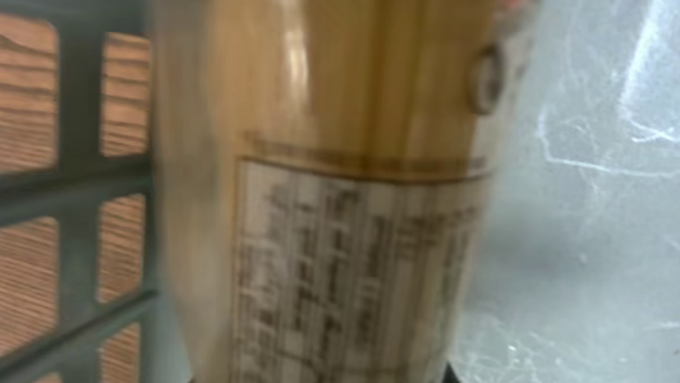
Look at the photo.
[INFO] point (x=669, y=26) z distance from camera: 8.3 cm
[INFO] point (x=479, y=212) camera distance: 9.7 cm
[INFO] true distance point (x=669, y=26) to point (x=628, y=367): 7.4 cm
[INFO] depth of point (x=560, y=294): 10.0 cm
